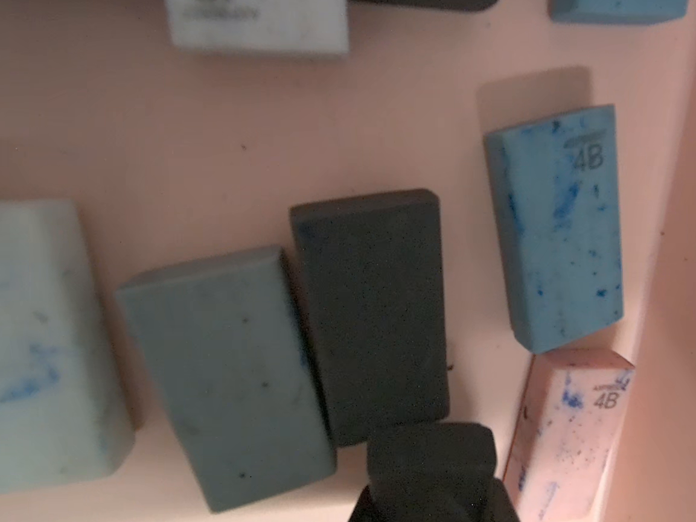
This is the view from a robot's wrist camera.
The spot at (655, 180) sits 7.8 centimetres from the camera.
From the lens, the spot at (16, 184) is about 7.3 centimetres away.
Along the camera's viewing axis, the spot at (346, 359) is 7.2 centimetres out.
